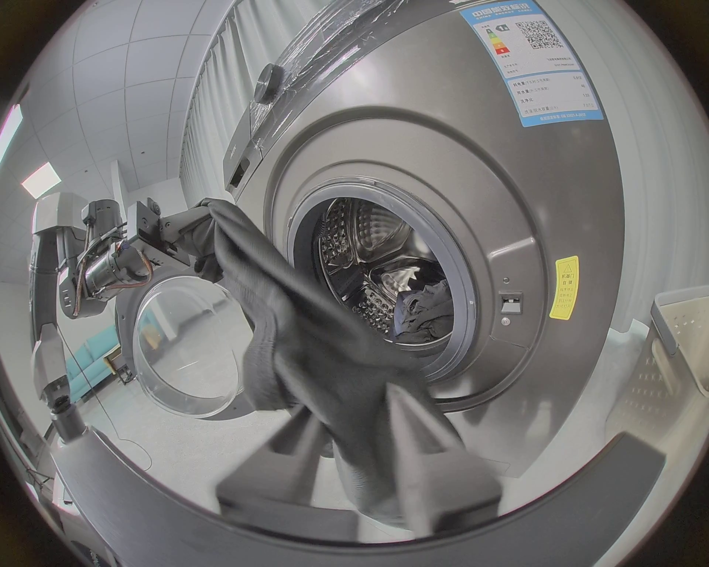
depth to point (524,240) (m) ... 0.117
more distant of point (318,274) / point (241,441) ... point (241,441)
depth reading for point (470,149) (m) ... 0.113
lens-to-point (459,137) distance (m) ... 0.112
